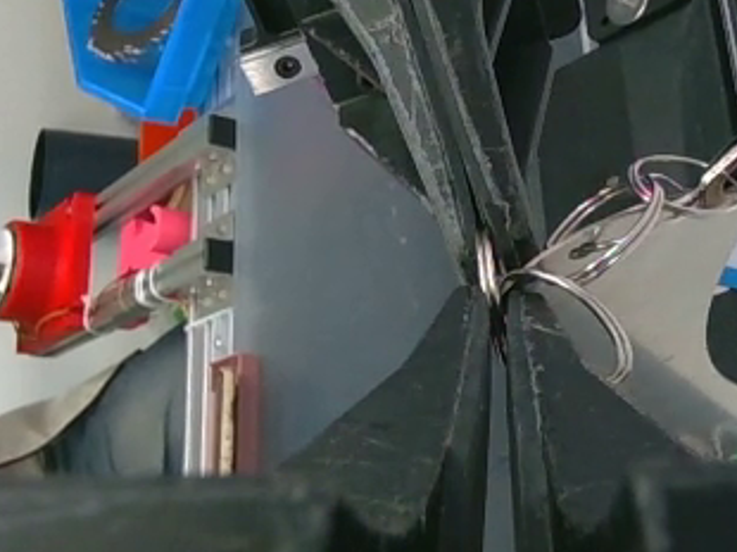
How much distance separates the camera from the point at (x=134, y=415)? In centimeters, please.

110.0 centimeters

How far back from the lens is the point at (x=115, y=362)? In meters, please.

1.253 meters

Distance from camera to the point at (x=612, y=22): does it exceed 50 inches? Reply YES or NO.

NO

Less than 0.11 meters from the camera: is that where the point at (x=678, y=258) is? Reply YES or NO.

NO

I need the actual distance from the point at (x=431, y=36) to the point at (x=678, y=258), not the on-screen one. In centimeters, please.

5.5 centimeters

